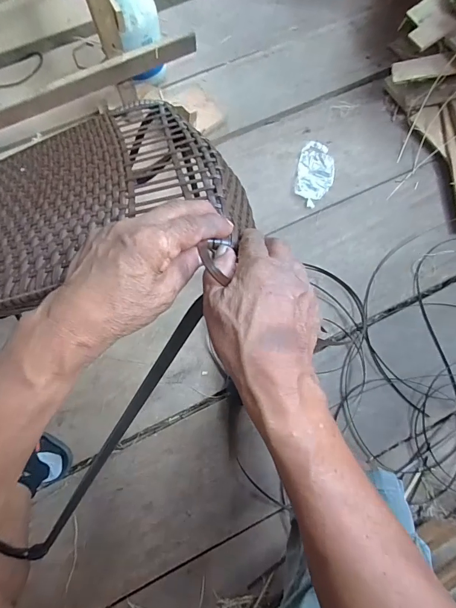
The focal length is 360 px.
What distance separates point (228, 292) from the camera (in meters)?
0.241

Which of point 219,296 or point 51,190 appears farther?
point 51,190

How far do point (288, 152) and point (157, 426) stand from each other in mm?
798

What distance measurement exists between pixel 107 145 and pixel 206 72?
80.3 cm

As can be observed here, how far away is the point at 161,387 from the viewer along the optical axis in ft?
2.735

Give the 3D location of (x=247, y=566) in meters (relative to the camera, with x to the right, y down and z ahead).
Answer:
(0.040, 0.538, 0.734)

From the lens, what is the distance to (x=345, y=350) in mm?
849

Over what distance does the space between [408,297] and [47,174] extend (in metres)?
0.841

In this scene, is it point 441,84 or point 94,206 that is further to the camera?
point 441,84

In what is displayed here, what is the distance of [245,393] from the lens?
231 mm

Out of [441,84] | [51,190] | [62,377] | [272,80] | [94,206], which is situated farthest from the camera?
[272,80]

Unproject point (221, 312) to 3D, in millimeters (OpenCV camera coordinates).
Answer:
(-5, 6, 237)

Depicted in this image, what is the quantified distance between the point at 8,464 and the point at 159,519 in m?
0.649

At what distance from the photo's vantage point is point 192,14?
114.6 cm

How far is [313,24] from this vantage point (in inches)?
44.98

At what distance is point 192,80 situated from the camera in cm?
107.0

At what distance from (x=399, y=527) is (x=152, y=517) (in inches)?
26.07

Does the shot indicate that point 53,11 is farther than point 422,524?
Yes

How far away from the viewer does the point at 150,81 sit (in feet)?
3.398

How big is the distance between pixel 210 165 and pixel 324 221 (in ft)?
2.064

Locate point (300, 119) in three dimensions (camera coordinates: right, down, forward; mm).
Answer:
(211, -536, 1039)

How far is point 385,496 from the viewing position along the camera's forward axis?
1.381ft

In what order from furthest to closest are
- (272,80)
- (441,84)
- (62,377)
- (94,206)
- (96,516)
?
(272,80) > (441,84) > (96,516) > (94,206) > (62,377)
